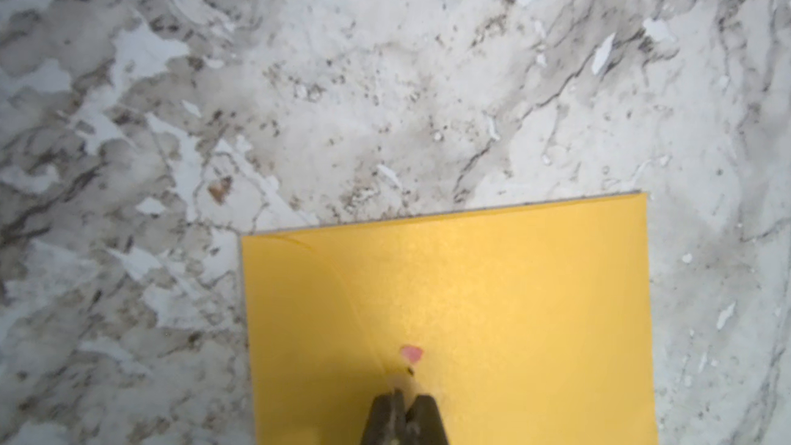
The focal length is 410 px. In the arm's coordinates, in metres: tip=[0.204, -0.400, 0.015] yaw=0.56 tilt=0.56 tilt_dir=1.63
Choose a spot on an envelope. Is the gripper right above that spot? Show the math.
Envelope: pixel (450, 314)
Where the gripper would land: (391, 404)
Offset right in the picture ≈ 0.014 m
Offset up in the picture ≈ 0.019 m
Picture right, in the arm's axes = (cos(yaw), sin(yaw)) = (cos(0.56), sin(0.56)) = (0.847, 0.531)
Picture up, in the arm's axes = (-sin(yaw), cos(yaw)) = (-0.531, 0.847)
Move = offset right × picture right + offset up × picture up = 0.014 × (0.847, 0.531) + 0.019 × (-0.531, 0.847) = (0.002, 0.024) m
Goal = tip + move = (0.204, -0.400) + (0.002, 0.024) = (0.206, -0.376) m
Length of the move = √(0.002² + 0.024²) = 0.024 m
Lined up (within 0.02 m)? 0.024 ≥ 0.02, so no
